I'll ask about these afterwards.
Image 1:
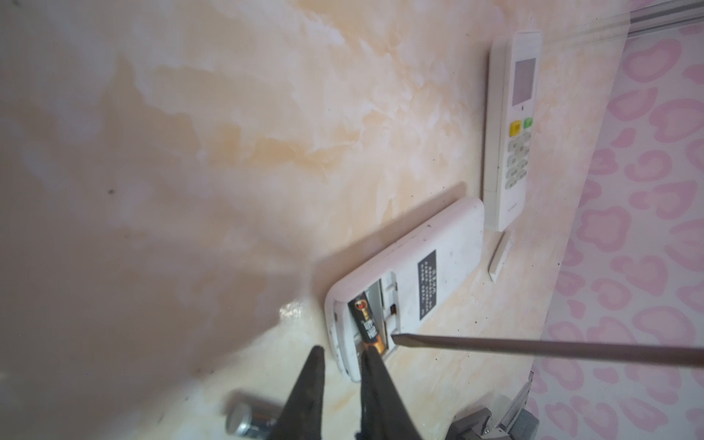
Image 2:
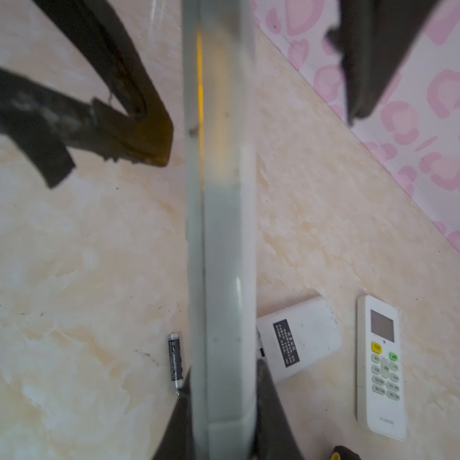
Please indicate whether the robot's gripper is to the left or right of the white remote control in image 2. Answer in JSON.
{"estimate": "left"}
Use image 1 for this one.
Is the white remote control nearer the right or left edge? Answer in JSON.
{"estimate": "right"}
